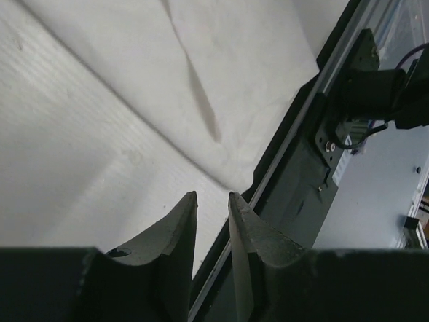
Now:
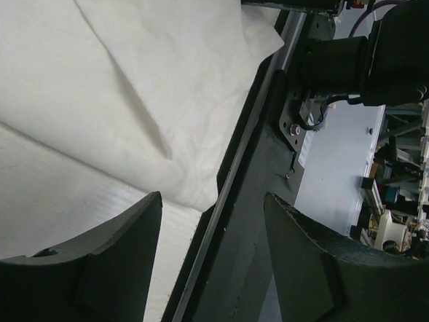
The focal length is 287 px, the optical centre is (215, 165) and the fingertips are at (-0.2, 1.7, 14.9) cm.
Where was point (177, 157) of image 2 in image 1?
[225, 142]
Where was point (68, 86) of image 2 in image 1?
[157, 75]
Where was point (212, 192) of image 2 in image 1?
[248, 178]
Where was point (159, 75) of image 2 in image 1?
[219, 77]
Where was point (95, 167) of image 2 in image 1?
[164, 136]
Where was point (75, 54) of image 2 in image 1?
[165, 54]
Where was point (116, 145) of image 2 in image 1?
[181, 123]
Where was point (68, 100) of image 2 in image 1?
[156, 84]
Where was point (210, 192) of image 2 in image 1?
[247, 177]
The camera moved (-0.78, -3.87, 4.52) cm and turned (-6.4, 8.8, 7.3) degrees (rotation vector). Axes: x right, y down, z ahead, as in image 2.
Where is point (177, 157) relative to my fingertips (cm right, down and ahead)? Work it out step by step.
Match in image 1: (225, 142)
Lens distortion: small
With the camera's turn undone = (225, 142) rotated by (6.4, -8.8, -7.3) degrees = (175, 111)
Parallax in y = 111 − 157 = -46 px
Pixels from centre = 111 − 165 = -54 px
Depth = (focal length × move down − pixels from centre × move ahead) / parallax = (287 × (-3.87) − (-54) × 4.52) / (-46) = (-1110.69 − (-244.08)) / (-46) = -866.61 / (-46) = 18.8 cm
Right of the camera = (x − centre x) × depth / focal length = (177 − 215) × 18.8 / 287 = -2.5 cm
Down from the camera = (y − centre y) × depth / focal length = (157 − 165) × 18.8 / 287 = -0.5 cm
Offset = (right, down, depth) − fingertips = (-2.5, -0.5, 18.8) − (-0.2, 1.7, 14.9) = (-2.3, -2.2, 3.9) cm
Would closing now pinch that exact spot? no
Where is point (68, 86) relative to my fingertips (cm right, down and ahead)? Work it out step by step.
Match in image 1: (157, 75)
Lens distortion: small
With the camera's turn undone = (157, 75) rotated by (6.4, -8.8, -7.3) degrees = (91, 45)
Parallax in y = 45 − 86 = -41 px
Pixels from centre = 45 − 165 = -120 px
Depth = (focal length × move down − pixels from centre × move ahead) / parallax = (287 × (-3.87) − (-120) × 4.52) / (-41) = (-1110.69 − (-542.4)) / (-41) = -568.29 / (-41) = 13.9 cm
Right of the camera = (x − centre x) × depth / focal length = (68 − 215) × 13.9 / 287 = -7.1 cm
Down from the camera = (y − centre y) × depth / focal length = (86 − 165) × 13.9 / 287 = -3.8 cm
Offset = (right, down, depth) − fingertips = (-7.1, -3.8, 13.9) − (-0.2, 1.7, 14.9) = (-6.9, -5.5, -1.0) cm
Would closing now pinch that exact spot? no
